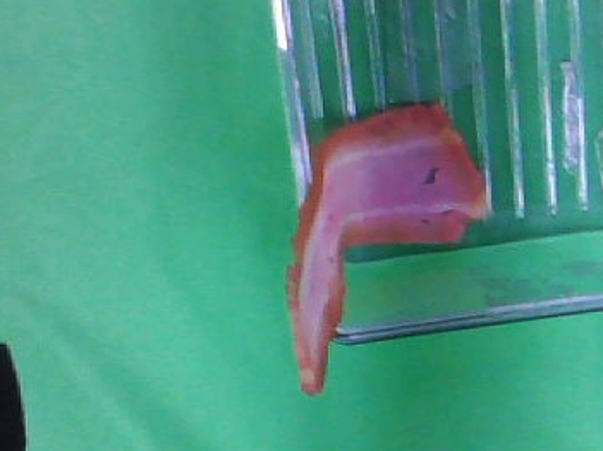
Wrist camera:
- gap fingertips the bacon @ (397, 179): 167mm
